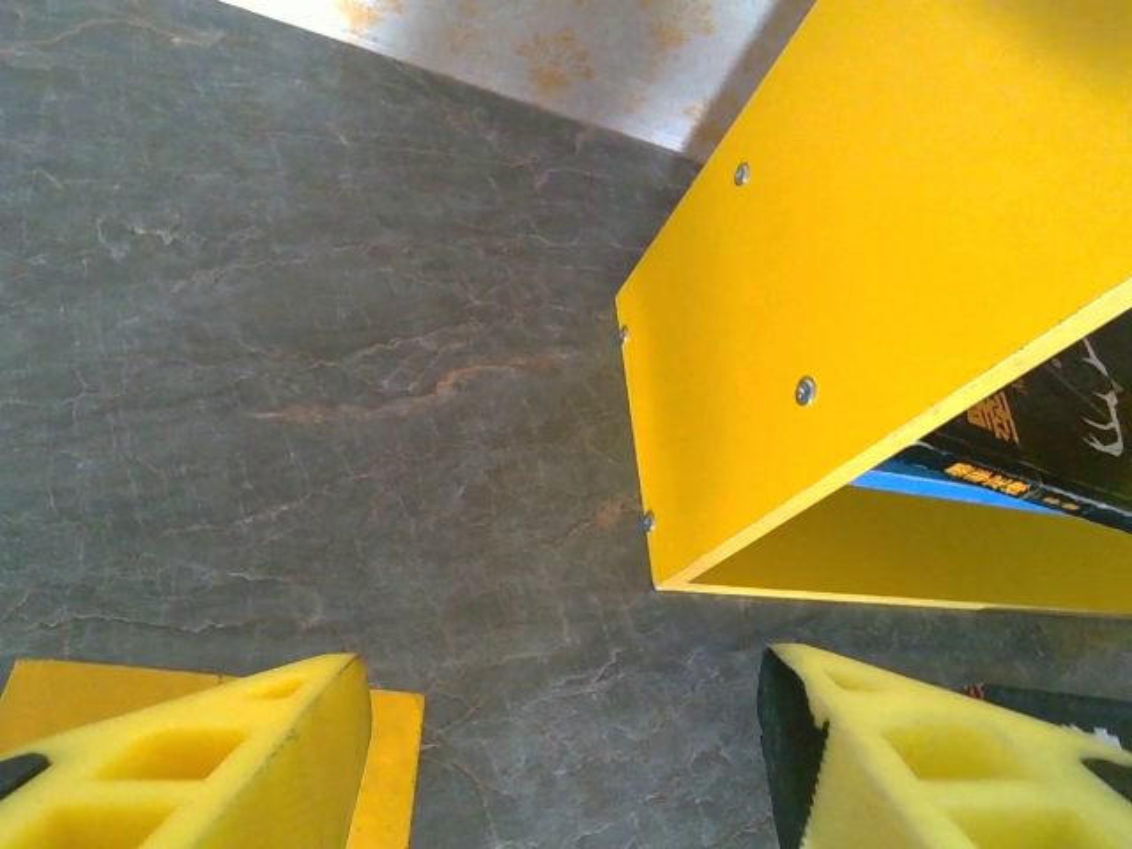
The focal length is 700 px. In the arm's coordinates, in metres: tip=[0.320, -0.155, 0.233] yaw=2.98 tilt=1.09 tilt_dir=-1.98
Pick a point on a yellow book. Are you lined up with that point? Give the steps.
Yellow book: pixel (386, 764)
Going straight down, the gripper lands at: (333, 811)
Offset right in the image ≈ 0.015 m
Offset up in the image ≈ 0.015 m
Image right, in the arm's axes = (cos(yaw), sin(yaw)) = (cos(2.98), sin(2.98)) = (-0.987, 0.161)
Image up, in the arm's axes = (-sin(yaw), cos(yaw)) = (-0.161, -0.987)
Move = offset right × image right + offset up × image up = 0.015 × (-0.987, 0.161) + 0.015 × (-0.161, -0.987) = (-0.017, -0.012) m
Goal = tip + move = (0.320, -0.155) + (-0.017, -0.012) = (0.303, -0.167) m
Length of the move = √((-0.017)² + (-0.012)²) = 0.021 m
Lined up (within 0.02 m)? 0.021 ≥ 0.02, so no
